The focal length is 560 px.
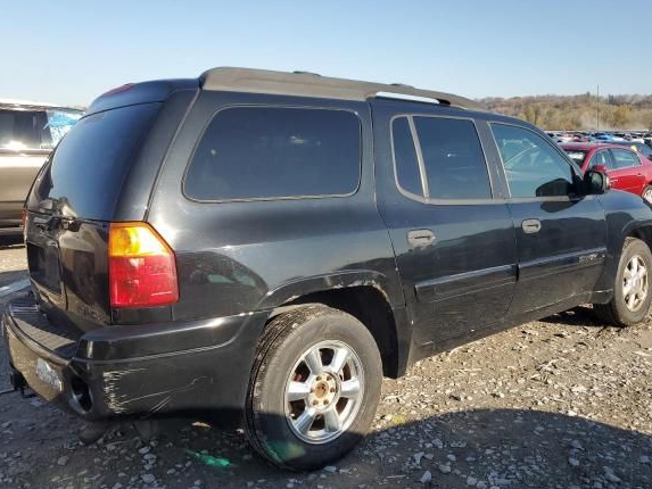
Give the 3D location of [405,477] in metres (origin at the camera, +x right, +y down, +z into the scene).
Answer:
(0.38, 1.11, 2.65)

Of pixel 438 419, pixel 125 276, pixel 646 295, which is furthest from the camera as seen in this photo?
pixel 646 295

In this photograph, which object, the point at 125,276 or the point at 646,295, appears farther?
the point at 646,295

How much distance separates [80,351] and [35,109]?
23.6 ft

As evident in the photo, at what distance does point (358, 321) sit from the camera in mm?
2916

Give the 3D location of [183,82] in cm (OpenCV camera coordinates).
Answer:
(-64, -73, 254)

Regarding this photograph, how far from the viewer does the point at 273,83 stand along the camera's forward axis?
9.05 ft

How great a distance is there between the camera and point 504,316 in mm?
3696

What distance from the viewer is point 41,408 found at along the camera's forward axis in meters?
3.44

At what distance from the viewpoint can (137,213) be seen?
2.25 metres

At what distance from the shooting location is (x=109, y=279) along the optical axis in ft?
7.34

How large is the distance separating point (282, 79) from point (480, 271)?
163cm

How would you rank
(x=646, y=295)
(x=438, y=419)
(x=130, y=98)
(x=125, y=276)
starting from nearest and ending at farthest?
(x=125, y=276), (x=130, y=98), (x=438, y=419), (x=646, y=295)

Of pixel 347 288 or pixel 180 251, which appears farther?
pixel 347 288

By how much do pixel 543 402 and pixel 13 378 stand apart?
9.78ft

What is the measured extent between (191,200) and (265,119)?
1.86ft

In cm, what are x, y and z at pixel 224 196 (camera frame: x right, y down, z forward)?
(-44, -21, 244)

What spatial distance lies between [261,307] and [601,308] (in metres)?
3.50

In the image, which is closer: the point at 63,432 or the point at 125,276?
the point at 125,276

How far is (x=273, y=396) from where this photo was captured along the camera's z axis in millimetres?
2511

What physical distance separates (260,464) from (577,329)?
127 inches

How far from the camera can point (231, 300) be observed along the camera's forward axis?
2381 millimetres

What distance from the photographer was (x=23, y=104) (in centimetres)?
811
